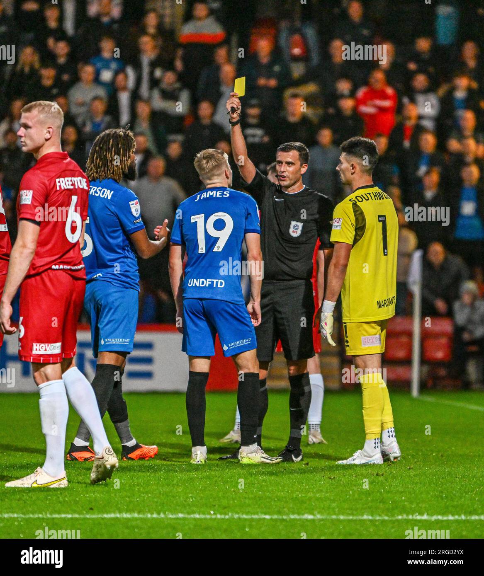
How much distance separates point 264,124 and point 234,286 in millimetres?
16065

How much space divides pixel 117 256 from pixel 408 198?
1715 centimetres

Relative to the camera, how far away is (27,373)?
24219 mm

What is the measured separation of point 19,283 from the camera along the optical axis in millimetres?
9594

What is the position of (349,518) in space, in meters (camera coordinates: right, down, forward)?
(0.53, 1.14, 8.86)

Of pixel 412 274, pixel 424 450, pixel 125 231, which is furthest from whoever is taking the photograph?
pixel 412 274

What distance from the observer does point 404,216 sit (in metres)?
27.9

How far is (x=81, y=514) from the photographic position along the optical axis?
29.0 ft

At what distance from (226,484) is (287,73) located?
19.7 m

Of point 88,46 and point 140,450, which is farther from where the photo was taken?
point 88,46

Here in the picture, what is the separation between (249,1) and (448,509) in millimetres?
24015

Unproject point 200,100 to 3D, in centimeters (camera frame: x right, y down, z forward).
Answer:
(-69, -309, 2933)

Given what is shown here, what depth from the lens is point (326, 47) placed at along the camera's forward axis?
3142cm

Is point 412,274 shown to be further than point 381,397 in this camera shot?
Yes

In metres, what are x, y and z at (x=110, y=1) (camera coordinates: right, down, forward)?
(-2.35, -5.11, 31.83)

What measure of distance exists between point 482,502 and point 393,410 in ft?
37.4

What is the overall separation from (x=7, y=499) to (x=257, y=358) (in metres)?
3.56

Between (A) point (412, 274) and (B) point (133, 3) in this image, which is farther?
(B) point (133, 3)

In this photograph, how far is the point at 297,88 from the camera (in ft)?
98.3

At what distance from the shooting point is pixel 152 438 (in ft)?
51.6

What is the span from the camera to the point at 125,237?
12.4m

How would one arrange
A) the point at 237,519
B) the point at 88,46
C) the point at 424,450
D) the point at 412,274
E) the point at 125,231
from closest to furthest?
the point at 237,519
the point at 125,231
the point at 424,450
the point at 412,274
the point at 88,46

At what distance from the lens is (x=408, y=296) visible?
28266 millimetres
